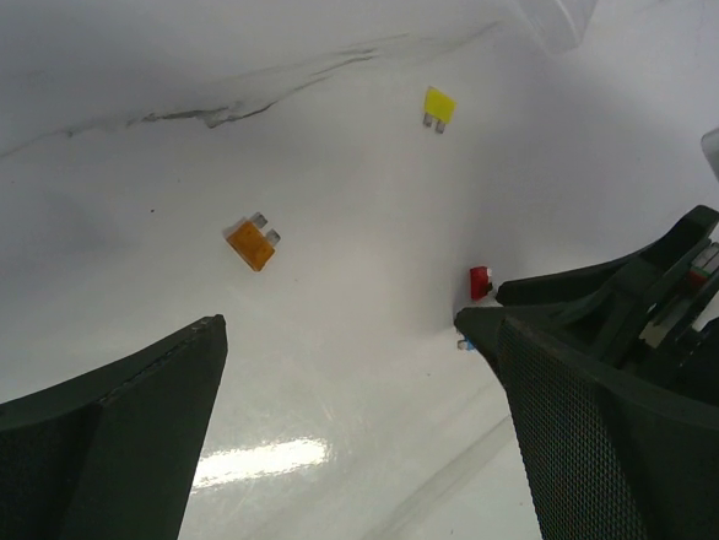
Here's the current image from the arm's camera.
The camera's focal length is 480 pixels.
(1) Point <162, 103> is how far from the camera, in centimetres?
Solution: 17.8 cm
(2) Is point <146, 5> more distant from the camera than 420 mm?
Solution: no
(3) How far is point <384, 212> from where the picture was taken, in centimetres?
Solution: 24.5 cm
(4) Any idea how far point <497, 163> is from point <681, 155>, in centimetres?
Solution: 28.5 cm
